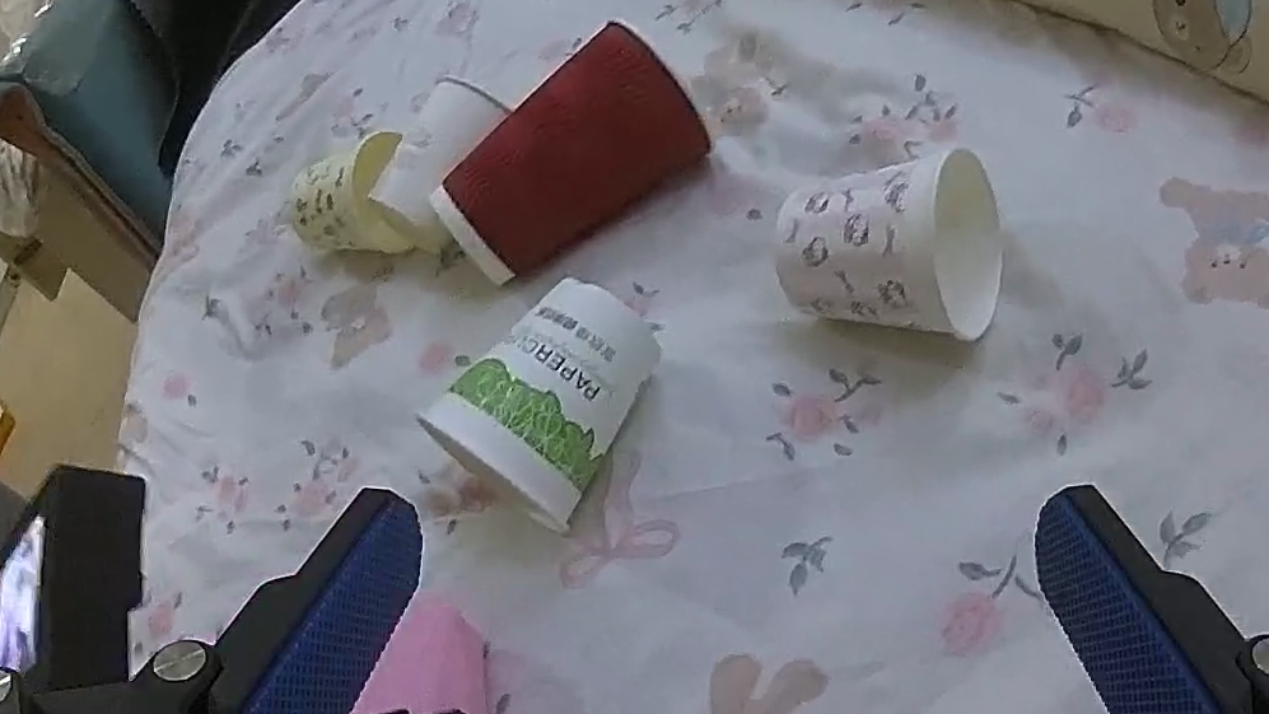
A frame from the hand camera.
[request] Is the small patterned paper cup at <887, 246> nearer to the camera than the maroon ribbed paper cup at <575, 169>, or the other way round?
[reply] the small patterned paper cup
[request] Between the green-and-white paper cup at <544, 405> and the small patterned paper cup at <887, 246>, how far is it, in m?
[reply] 0.132 metres
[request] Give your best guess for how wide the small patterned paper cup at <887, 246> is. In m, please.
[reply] 0.060 metres
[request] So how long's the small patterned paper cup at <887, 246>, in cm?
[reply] 8.9 centimetres
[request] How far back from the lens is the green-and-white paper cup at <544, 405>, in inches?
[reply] 10.6 inches
